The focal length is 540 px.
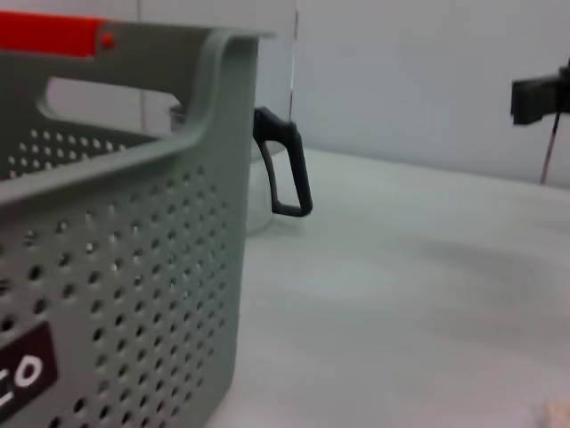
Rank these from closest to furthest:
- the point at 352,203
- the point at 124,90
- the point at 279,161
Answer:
the point at 124,90, the point at 352,203, the point at 279,161

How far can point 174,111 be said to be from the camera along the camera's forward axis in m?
0.498

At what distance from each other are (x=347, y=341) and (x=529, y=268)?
0.224 meters

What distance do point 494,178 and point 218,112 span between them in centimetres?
65.3

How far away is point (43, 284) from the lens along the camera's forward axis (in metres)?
0.151

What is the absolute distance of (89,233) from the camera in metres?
0.163

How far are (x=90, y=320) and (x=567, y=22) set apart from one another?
0.732 metres

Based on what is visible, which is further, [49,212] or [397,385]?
[397,385]

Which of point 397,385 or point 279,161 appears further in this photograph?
point 279,161

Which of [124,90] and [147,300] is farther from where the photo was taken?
[124,90]

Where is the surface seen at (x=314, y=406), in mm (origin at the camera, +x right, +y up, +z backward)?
(19, -104, -301)

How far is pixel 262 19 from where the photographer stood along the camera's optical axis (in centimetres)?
73.9

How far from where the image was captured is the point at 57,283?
0.156 metres

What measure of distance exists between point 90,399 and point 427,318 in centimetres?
27.7

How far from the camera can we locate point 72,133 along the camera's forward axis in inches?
13.65

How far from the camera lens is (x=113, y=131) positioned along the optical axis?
33.6 cm

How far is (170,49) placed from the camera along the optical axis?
0.294m

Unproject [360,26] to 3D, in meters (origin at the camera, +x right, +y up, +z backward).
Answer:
(0.119, 0.284, -0.808)

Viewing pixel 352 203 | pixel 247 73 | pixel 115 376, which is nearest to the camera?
pixel 115 376

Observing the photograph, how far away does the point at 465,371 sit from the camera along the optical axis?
0.340m

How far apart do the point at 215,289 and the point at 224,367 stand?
5.3 centimetres

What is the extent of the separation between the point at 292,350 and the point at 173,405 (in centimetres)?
12.9

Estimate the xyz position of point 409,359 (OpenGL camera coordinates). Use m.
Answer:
(0.083, -0.090, -0.348)
